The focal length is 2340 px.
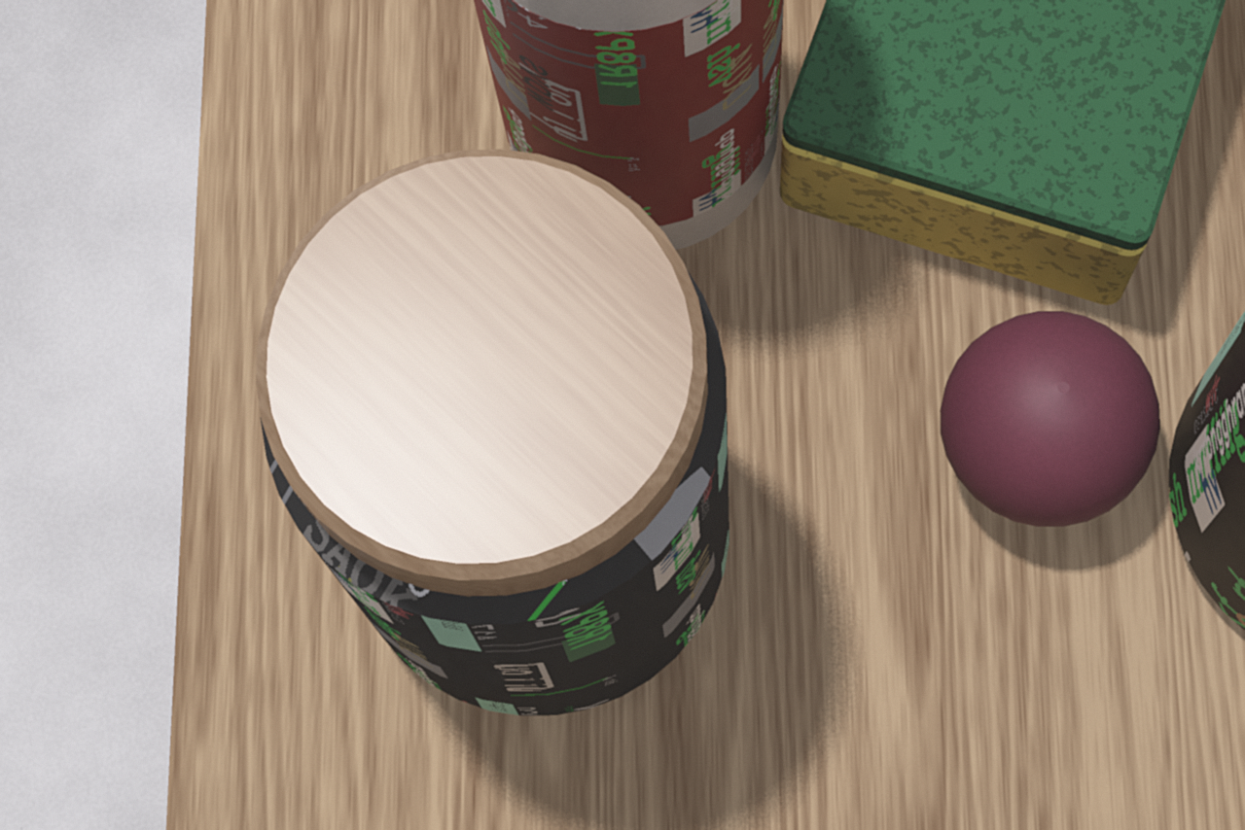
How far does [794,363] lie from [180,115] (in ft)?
0.448

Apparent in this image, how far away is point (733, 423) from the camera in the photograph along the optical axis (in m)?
0.454

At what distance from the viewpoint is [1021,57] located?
17.00 inches

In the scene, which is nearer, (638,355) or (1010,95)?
(638,355)

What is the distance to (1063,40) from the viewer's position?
0.432 m

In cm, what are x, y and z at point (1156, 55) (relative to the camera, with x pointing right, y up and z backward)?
(9.8, 6.6, -43.1)

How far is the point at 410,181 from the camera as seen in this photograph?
13.74 inches

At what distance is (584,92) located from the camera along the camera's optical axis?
392 millimetres

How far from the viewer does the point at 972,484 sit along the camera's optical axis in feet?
1.394

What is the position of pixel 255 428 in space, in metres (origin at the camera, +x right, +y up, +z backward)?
(-0.072, -0.003, -0.458)

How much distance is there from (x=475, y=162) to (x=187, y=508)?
0.134 m

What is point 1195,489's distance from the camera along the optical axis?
1.365ft

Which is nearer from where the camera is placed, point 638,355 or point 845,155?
point 638,355

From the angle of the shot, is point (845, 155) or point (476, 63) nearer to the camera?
point (845, 155)

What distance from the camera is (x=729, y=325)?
1.508 ft

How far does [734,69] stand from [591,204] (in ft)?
0.206

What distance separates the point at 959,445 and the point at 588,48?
0.104 m

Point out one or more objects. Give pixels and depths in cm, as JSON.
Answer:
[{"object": "jar", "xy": [503, 427], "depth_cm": 33.8}]
